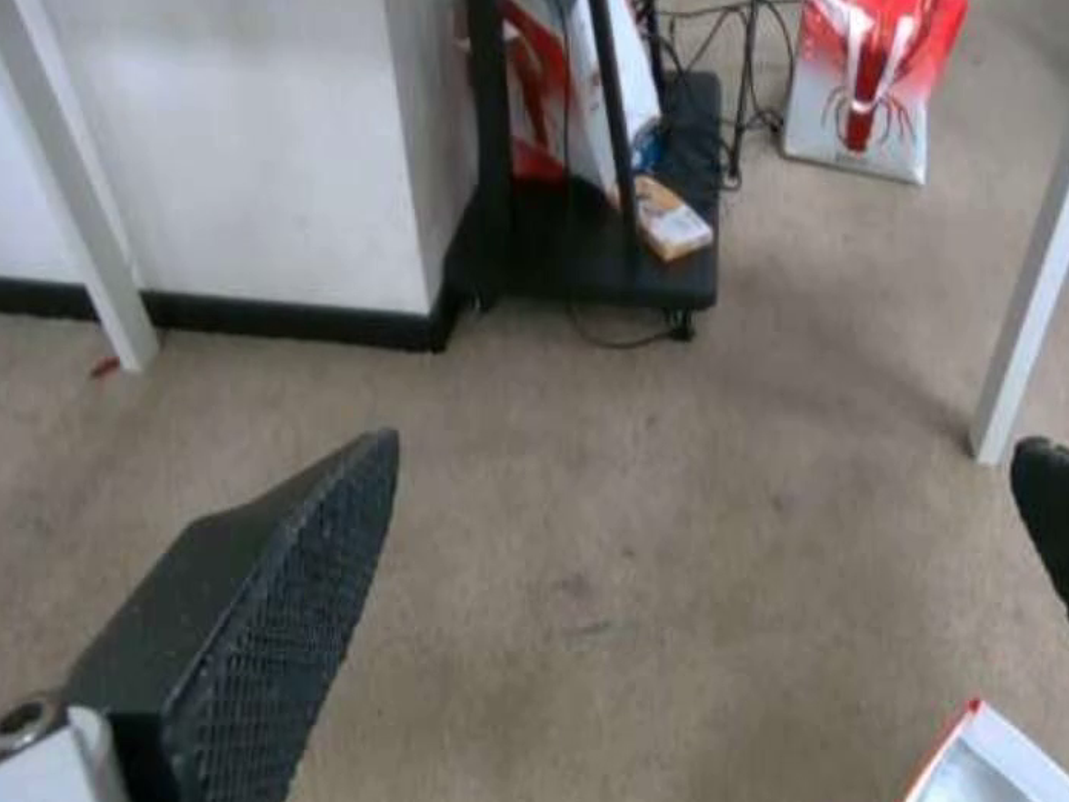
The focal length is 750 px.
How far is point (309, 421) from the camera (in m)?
0.993
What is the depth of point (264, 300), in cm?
107.5
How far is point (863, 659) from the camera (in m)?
0.793
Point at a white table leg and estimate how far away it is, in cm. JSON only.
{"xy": [1006, 369], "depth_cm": 91.3}
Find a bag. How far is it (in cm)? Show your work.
Position in the image: (883, 8)
Edge pixels: (799, 42), (940, 73)
Span in the image = √((940 − 799)² + (73 − 42)²) = 144 px
Physical span ≈ 25.8 cm
Depth = focal length × physical span / span in the image = 750 × 25.8 / 144 = 134.4 cm
